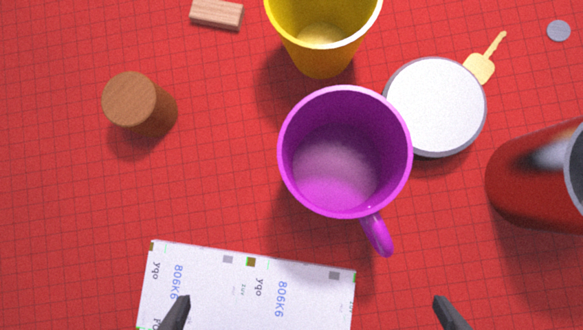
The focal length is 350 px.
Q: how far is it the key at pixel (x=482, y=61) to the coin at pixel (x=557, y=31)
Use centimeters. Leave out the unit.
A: 7.2
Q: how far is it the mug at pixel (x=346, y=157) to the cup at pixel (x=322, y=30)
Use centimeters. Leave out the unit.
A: 12.3
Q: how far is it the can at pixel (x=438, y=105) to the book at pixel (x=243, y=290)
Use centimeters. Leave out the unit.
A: 22.6
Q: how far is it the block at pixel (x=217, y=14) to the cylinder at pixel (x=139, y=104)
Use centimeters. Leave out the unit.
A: 11.7
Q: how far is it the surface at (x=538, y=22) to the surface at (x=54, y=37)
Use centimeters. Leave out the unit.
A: 46.8
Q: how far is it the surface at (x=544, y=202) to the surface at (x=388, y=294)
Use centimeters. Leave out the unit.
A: 14.2
